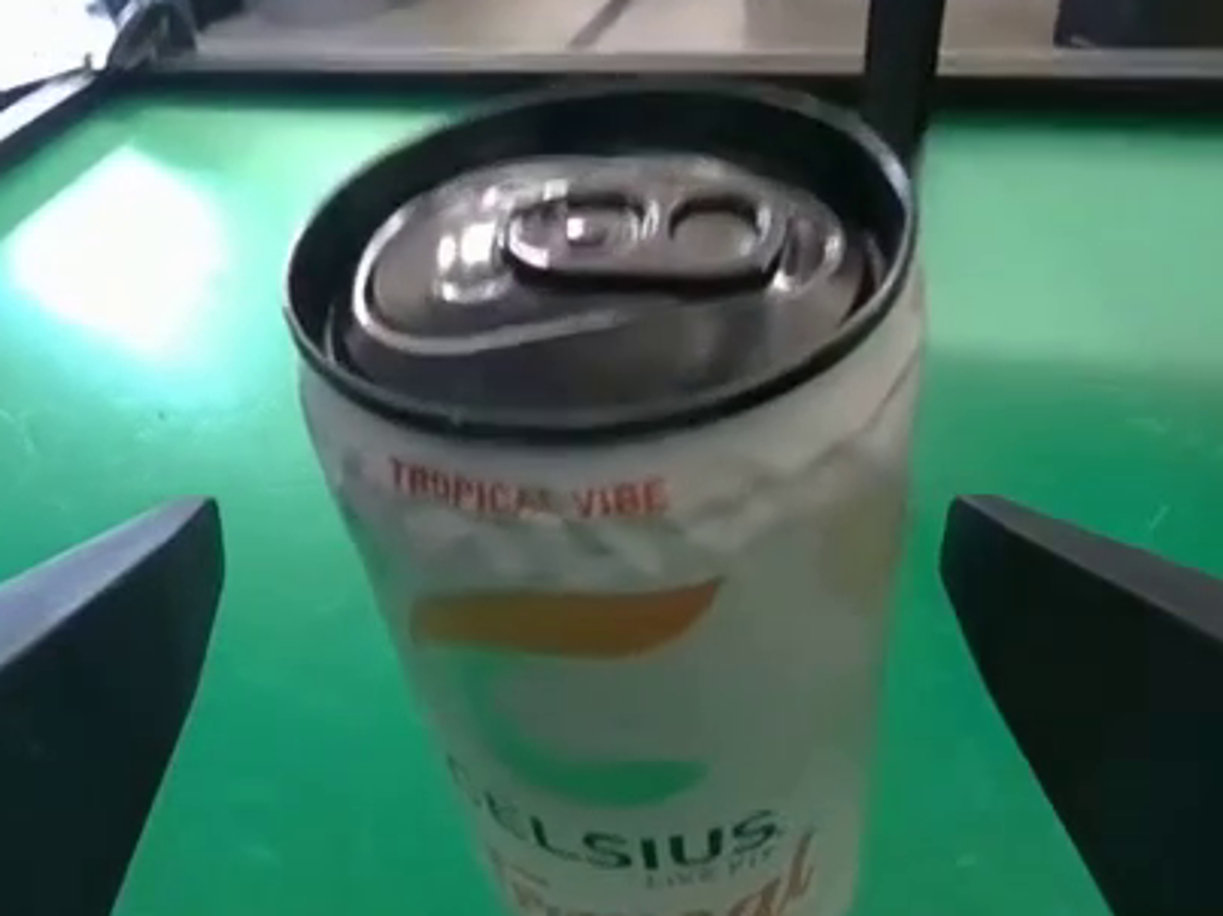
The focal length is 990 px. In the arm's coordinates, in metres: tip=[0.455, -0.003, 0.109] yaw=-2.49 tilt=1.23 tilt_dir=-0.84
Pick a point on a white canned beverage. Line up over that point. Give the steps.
White canned beverage: pixel (611, 538)
Spot straight below the gripper: (614, 551)
Offset right in the picture ≈ 0.002 m
Offset up in the picture ≈ -0.018 m
Picture right, in the arm's axes = (cos(yaw), sin(yaw)) = (cos(-2.49), sin(-2.49)) = (-0.795, -0.606)
Picture up, in the arm's axes = (-sin(yaw), cos(yaw)) = (0.606, -0.795)
Move = offset right · picture right + offset up · picture up = 0.002 · (-0.795, -0.606) + (-0.018) · (0.606, -0.795) = (-0.012, 0.013) m
Goal = tip + move = (0.455, -0.003) + (-0.012, 0.013) = (0.443, 0.010) m
Distance to move = √((-0.012)² + 0.013²) = 0.018 m
Lined up before the move (within 0.02 m)? 0.018 < 0.02, so yes
